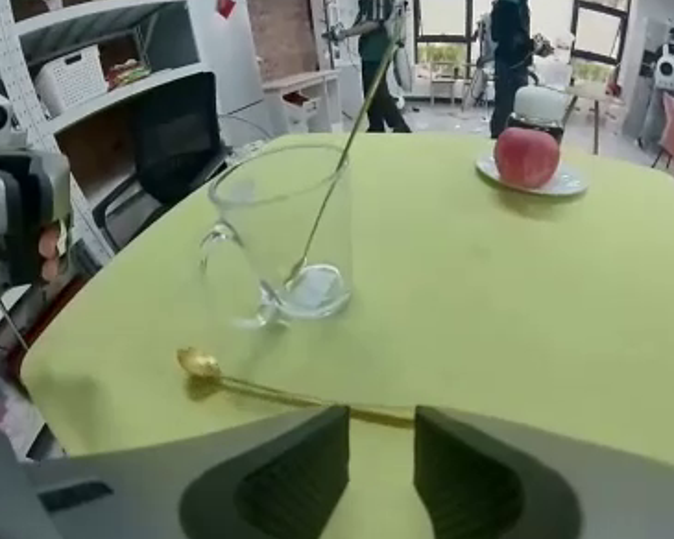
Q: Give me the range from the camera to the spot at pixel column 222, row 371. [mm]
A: 178
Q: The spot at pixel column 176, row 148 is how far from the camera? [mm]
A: 1139
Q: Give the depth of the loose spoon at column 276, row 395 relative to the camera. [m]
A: 0.159
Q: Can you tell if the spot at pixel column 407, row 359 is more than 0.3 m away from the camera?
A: No.
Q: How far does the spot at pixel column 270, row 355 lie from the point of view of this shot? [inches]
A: 7.1
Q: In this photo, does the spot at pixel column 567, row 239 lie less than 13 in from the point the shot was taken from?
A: Yes.
